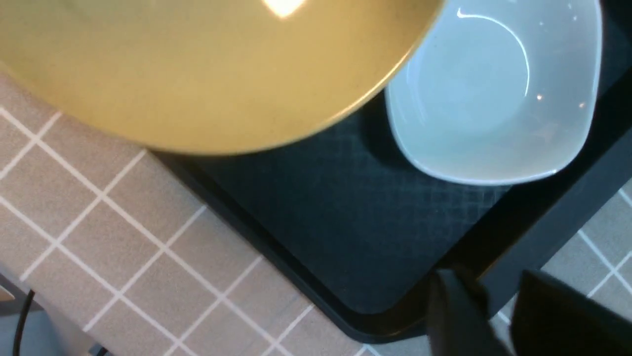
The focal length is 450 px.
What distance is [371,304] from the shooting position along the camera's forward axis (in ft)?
0.995

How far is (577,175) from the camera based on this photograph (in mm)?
278

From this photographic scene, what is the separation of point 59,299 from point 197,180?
11.5 centimetres

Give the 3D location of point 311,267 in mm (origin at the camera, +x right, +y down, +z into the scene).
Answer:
(-9, 53, 295)

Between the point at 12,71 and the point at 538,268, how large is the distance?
0.295 meters

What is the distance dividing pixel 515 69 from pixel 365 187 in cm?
12.0

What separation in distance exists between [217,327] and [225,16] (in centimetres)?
19.5

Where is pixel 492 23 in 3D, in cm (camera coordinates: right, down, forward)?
(10.1, -9.9, 27.3)

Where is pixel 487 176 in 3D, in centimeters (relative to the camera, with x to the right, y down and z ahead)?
(9.9, -0.6, 27.4)

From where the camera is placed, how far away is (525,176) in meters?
0.272

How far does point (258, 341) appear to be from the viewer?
30.1cm

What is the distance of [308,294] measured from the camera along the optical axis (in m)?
0.290

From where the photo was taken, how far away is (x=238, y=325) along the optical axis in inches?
11.72

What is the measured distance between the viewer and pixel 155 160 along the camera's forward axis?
0.274 m

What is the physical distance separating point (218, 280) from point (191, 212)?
4.8cm

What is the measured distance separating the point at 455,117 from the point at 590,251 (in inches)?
5.83

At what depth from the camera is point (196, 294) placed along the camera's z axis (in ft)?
0.954

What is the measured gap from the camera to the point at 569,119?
10.66 inches
